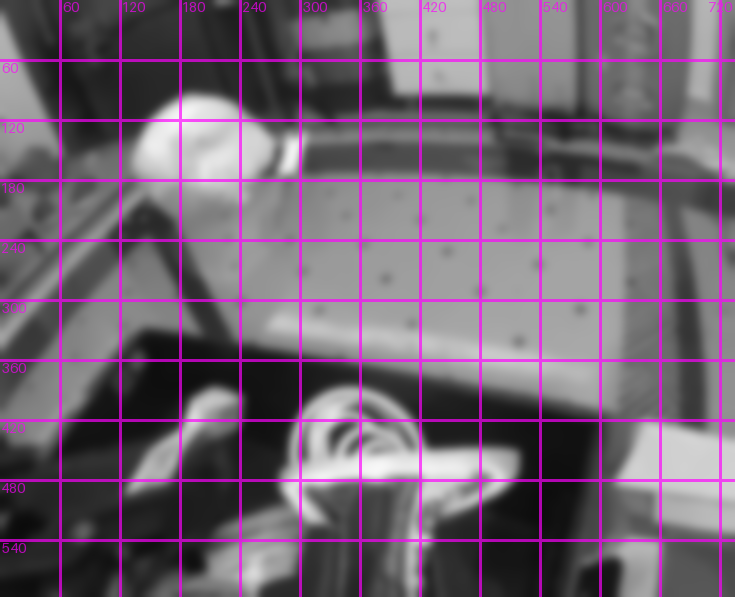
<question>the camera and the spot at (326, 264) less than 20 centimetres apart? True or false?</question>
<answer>false</answer>
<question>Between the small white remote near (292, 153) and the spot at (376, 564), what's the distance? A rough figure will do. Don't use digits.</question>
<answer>forty-three centimetres</answer>
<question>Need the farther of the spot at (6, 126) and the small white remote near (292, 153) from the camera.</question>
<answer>the spot at (6, 126)</answer>
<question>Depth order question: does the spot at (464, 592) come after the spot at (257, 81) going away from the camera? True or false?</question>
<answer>false</answer>
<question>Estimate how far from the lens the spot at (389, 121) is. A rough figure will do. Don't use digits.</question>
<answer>one hundred seventy-five centimetres</answer>
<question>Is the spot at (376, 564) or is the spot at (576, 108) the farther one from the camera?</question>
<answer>the spot at (576, 108)</answer>
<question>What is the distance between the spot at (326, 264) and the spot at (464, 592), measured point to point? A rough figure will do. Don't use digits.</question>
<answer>twenty-six centimetres</answer>
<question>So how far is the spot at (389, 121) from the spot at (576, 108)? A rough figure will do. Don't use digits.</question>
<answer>sixty-five centimetres</answer>
